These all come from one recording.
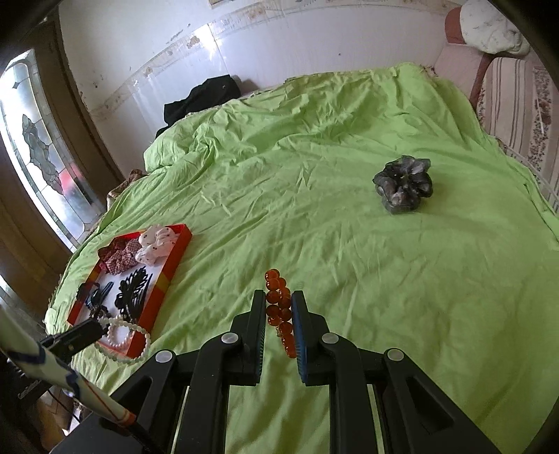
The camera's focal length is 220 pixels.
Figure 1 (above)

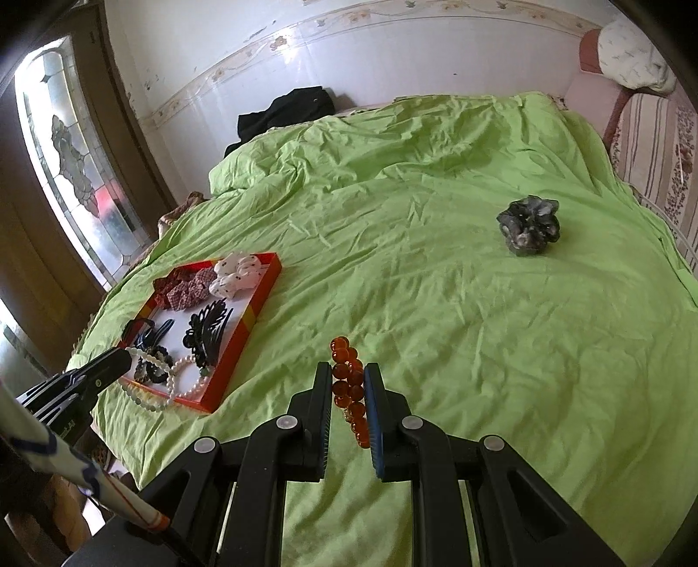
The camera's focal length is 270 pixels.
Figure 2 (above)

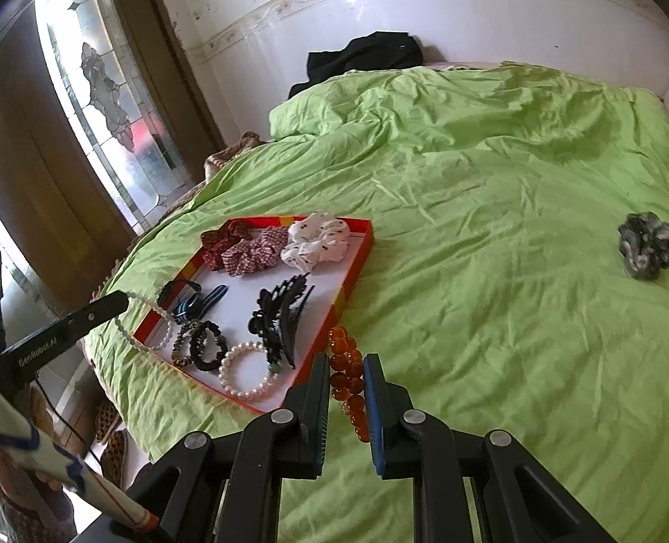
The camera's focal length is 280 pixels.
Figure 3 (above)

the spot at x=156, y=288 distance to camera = 411 mm
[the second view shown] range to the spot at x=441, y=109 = 474 mm
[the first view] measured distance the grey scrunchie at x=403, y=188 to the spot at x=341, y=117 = 293 mm
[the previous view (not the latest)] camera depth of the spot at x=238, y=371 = 293 mm
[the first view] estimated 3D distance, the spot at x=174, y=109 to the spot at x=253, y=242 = 758 mm
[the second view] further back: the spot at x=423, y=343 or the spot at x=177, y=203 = The spot at x=177, y=203
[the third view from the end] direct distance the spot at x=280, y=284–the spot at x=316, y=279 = 139 mm
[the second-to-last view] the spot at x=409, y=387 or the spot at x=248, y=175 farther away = The spot at x=248, y=175
